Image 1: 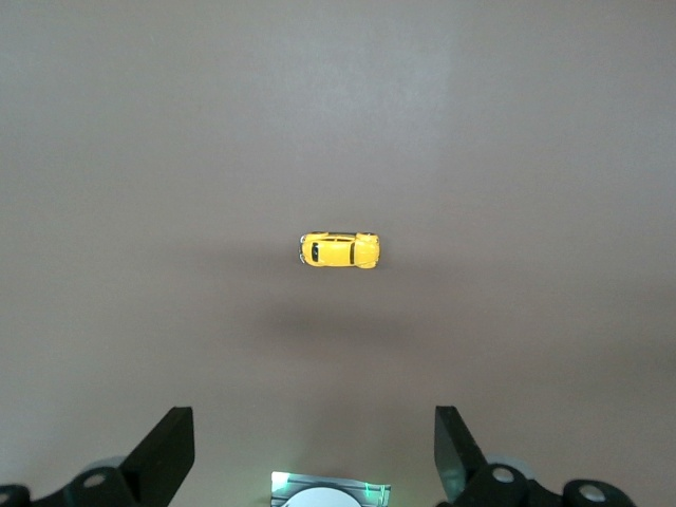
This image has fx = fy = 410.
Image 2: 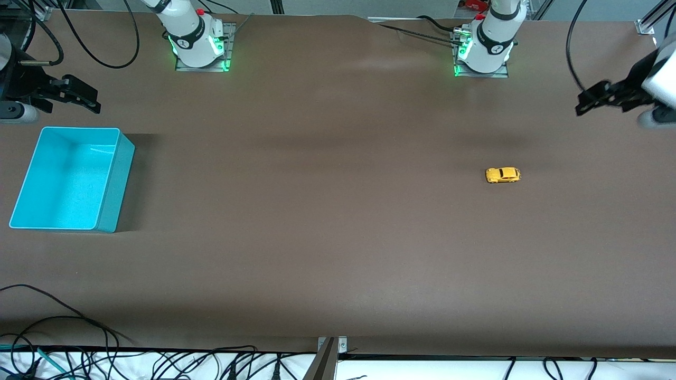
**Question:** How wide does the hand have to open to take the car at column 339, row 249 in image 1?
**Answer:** A gripper closing on the car at column 339, row 249 in image 1 needs an opening of about 1.7 in.

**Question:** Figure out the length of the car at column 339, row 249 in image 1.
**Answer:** The longest visible dimension of the car at column 339, row 249 in image 1 is 4.2 in.

